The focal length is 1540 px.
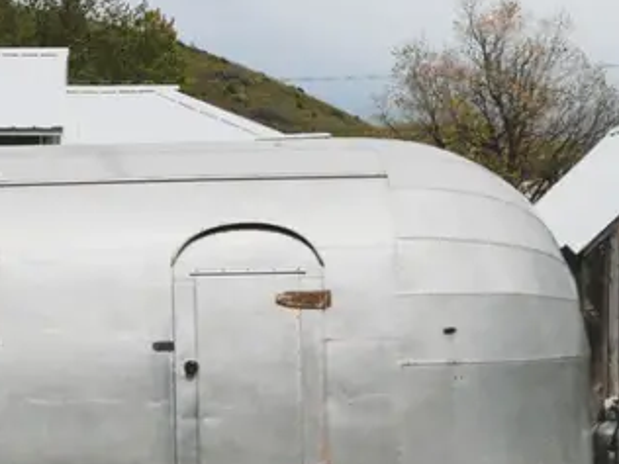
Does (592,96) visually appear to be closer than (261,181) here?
No

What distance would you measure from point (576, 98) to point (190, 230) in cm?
5092

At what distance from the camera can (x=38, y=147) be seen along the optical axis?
10808mm

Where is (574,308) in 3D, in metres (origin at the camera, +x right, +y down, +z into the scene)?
(1.82, 0.52, 10.86)

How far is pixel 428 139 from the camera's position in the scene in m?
54.4

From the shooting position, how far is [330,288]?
9.90 meters

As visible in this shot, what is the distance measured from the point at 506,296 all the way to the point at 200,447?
88.3 inches

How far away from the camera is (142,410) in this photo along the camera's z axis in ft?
31.9

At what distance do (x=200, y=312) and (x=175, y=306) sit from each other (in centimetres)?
17

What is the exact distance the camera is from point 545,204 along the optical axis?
71.5ft

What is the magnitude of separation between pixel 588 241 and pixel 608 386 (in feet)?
5.38

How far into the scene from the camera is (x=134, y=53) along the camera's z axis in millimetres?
56810

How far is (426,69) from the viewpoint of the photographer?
57987 millimetres

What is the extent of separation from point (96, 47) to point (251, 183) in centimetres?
4742

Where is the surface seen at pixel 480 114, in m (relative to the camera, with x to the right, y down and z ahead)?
(6.14, -4.24, 56.11)

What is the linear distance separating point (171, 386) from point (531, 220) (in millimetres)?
2877

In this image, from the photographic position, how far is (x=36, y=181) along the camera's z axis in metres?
10.1

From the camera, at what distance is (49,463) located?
9723 mm

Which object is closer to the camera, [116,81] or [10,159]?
[10,159]

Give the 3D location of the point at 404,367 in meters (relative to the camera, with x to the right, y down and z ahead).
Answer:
(0.60, 0.86, 9.93)
